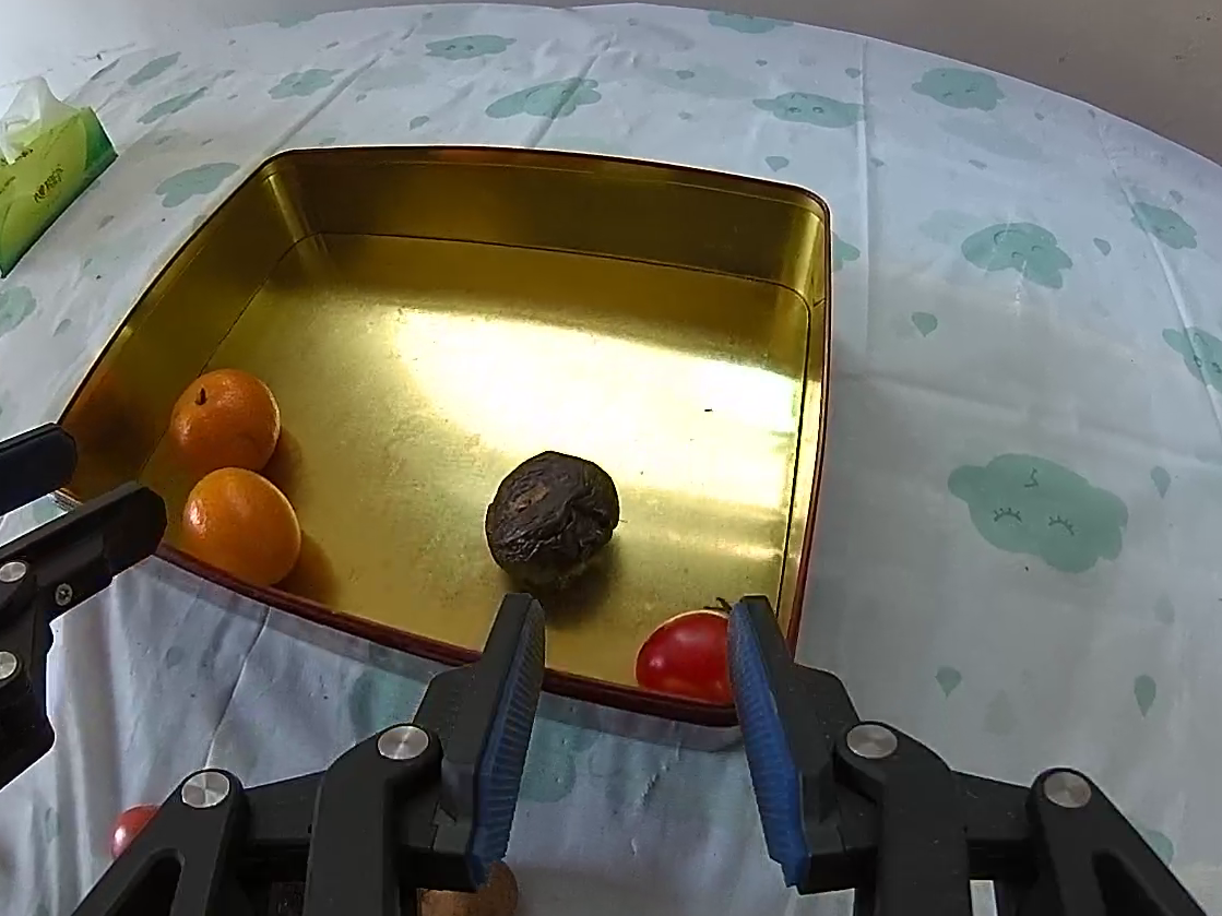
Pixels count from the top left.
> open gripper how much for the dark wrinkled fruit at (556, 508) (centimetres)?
3.7 centimetres
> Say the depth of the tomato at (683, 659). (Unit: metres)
0.150 metres
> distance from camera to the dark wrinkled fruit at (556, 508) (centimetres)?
17.1 centimetres
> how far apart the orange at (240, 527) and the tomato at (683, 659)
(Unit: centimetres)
12.9 centimetres
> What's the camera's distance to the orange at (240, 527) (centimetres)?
16.9 centimetres
